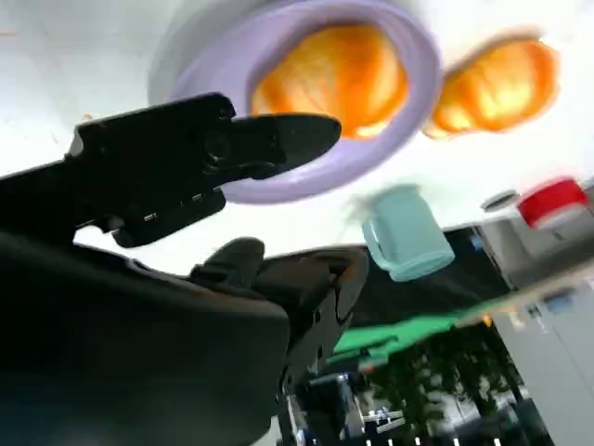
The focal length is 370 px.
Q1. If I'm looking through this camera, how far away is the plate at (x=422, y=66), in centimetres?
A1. 25.4 centimetres

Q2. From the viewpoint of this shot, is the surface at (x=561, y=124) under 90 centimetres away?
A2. Yes

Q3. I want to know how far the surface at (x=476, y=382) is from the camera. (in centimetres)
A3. 346.9 centimetres

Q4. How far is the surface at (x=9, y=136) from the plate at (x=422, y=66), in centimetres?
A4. 27.3 centimetres

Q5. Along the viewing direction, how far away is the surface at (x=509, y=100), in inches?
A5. 11.1 inches

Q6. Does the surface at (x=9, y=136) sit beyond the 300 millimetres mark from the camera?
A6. No

